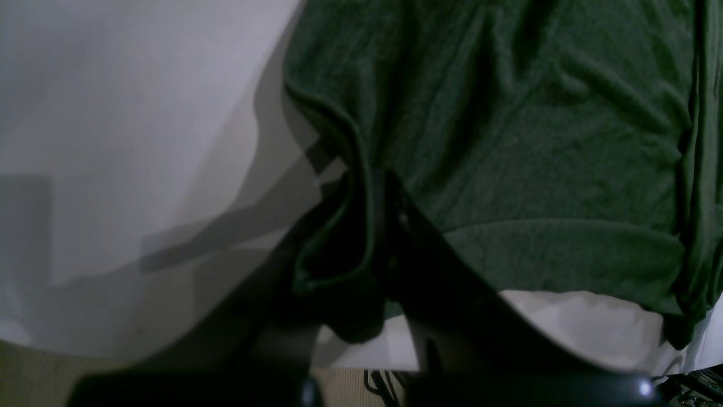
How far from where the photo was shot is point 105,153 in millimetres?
86

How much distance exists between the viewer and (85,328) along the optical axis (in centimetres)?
9.1

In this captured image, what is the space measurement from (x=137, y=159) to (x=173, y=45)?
0.114 ft

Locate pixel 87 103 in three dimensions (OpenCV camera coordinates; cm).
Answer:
(-7.6, -2.8, 8.2)

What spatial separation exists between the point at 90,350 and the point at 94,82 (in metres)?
0.079

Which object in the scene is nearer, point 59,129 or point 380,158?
point 59,129

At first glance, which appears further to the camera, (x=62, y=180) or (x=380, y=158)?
(x=380, y=158)

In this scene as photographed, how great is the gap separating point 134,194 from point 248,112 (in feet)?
0.137

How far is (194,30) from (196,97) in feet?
0.062

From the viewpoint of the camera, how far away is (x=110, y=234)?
0.294 ft

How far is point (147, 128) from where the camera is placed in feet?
0.292

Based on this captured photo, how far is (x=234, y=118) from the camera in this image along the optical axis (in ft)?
0.321

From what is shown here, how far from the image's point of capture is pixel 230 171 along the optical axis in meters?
0.100

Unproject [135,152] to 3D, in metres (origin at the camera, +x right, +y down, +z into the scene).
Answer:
(-0.068, -0.016, 0.089)

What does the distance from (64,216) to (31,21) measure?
5.1 cm

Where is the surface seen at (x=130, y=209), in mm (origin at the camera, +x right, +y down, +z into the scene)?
(-71, 1, 91)

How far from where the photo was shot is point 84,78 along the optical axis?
81 mm

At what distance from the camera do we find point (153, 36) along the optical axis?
0.282 ft

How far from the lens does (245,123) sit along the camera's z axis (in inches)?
3.91

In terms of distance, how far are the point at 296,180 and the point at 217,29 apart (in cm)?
5.1

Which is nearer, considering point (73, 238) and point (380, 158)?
point (73, 238)
